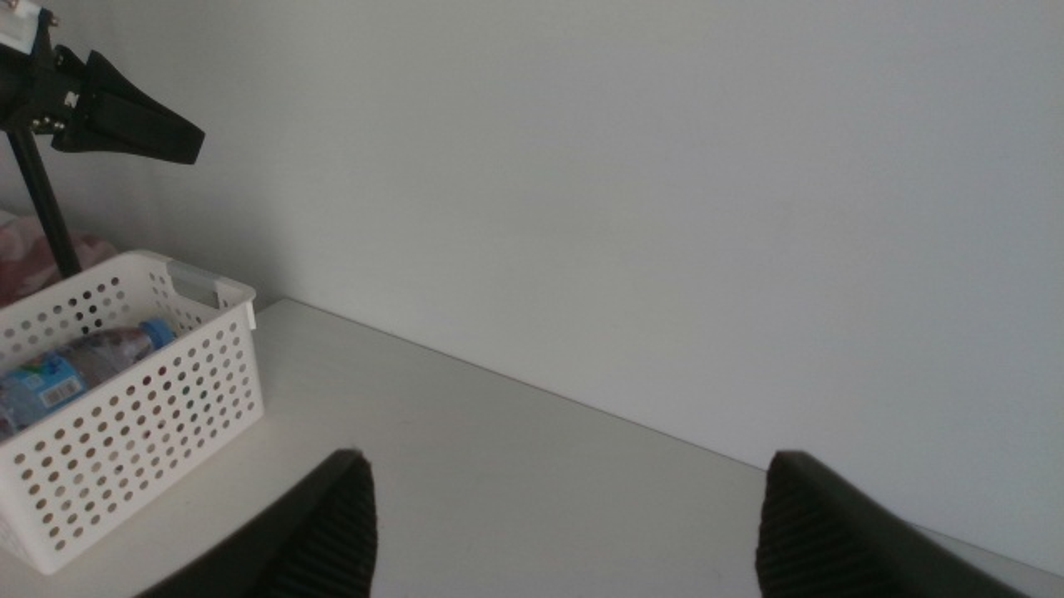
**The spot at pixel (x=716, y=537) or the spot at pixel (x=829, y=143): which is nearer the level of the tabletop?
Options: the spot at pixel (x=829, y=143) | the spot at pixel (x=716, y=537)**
the spot at pixel (x=716, y=537)

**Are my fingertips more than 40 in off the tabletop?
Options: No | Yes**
No

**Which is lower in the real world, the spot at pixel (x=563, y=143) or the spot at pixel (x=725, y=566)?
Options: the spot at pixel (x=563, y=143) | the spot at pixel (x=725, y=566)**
the spot at pixel (x=725, y=566)

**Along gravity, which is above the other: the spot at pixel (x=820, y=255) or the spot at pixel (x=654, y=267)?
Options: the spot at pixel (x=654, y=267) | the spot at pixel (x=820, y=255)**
the spot at pixel (x=820, y=255)

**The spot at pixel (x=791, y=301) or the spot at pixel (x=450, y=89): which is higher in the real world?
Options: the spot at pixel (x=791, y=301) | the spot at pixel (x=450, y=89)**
the spot at pixel (x=450, y=89)

